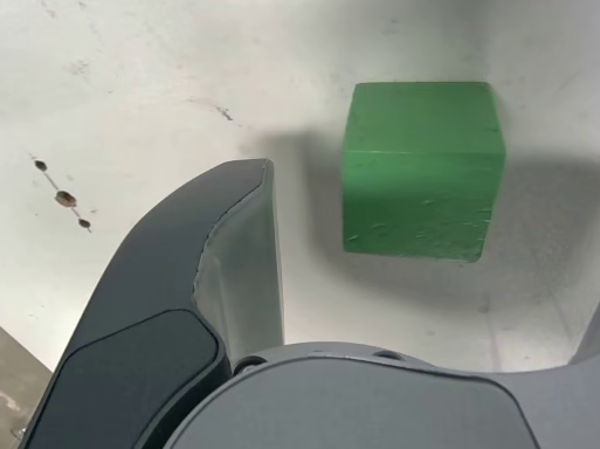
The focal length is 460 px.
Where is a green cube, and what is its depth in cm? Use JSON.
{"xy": [422, 168], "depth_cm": 11.9}
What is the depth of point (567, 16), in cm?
12.1
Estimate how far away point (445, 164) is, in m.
0.116
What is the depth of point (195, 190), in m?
0.105
